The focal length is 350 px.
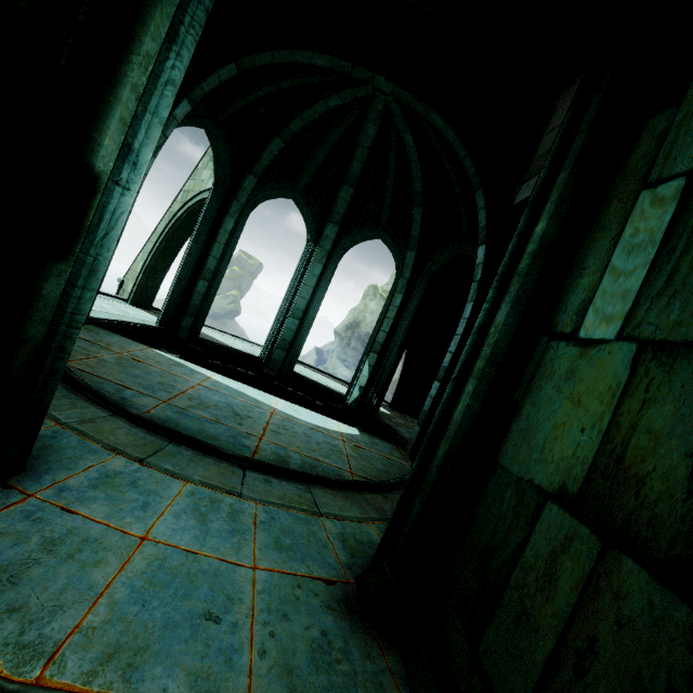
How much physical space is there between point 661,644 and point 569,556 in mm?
497

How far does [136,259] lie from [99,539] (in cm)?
1314

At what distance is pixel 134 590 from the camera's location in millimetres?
2213

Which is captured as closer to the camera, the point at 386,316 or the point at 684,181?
the point at 684,181

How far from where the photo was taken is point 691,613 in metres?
1.31

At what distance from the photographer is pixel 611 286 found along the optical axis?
2.32m

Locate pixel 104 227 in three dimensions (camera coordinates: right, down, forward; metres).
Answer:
(-1.93, -0.95, 2.76)

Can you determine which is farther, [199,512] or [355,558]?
[355,558]

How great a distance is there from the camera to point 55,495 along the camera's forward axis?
2.69m

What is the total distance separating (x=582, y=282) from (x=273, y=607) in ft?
10.9

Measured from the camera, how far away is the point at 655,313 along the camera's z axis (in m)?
1.93

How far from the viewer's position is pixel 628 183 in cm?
255

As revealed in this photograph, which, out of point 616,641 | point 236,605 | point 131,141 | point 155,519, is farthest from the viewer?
point 155,519

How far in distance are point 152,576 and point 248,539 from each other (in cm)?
89

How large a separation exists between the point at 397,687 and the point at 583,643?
1.37 m

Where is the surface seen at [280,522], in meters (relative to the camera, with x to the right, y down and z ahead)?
(-0.67, 1.81, 3.56)

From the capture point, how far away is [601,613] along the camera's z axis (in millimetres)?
1590

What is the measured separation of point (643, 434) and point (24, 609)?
3.36m

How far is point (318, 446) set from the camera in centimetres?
644

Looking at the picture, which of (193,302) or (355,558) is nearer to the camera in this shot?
(355,558)

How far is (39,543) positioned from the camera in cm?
226

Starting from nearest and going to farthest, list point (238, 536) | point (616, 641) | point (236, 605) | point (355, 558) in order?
point (616, 641), point (236, 605), point (238, 536), point (355, 558)

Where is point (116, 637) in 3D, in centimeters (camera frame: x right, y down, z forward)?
(-127, 160, 191)
